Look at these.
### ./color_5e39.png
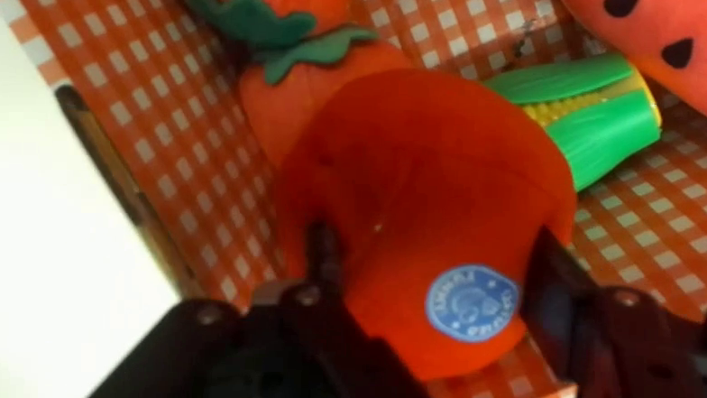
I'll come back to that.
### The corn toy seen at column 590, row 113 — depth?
around 21.2 cm

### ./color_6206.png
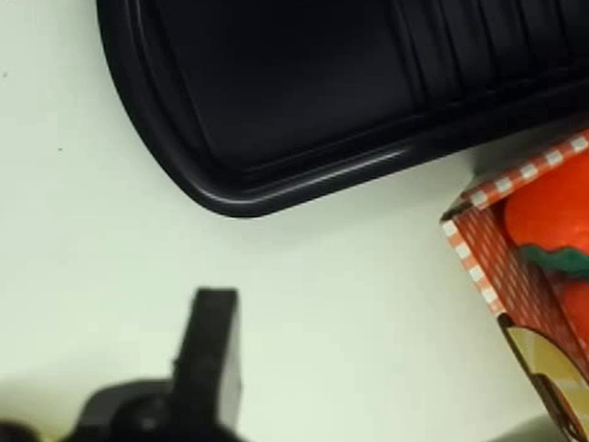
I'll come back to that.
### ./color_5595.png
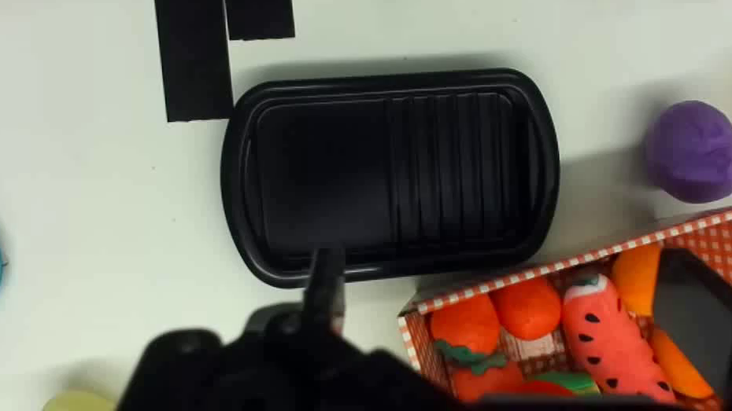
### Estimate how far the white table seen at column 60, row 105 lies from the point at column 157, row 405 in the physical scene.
around 40.4 cm

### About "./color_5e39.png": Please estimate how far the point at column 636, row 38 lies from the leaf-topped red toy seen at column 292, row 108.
around 10.4 cm

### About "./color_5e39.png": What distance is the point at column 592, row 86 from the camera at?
around 21.4 cm

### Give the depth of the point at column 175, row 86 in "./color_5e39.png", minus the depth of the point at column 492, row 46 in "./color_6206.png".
-25.8 cm

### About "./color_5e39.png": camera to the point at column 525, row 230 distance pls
around 15.3 cm

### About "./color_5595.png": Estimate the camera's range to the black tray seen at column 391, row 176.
around 46.6 cm

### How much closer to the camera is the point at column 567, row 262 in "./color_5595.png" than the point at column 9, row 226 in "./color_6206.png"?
6.5 cm

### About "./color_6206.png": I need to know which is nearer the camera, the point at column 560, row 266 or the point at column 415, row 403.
the point at column 560, row 266

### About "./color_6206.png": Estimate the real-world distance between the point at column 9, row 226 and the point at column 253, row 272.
around 12.2 cm

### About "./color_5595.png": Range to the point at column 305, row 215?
around 46.3 cm

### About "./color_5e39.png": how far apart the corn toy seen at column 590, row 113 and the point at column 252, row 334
around 13.9 cm

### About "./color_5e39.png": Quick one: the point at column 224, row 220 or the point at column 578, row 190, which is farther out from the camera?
the point at column 578, row 190

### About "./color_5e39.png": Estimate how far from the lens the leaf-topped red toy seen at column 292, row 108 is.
around 19.6 cm

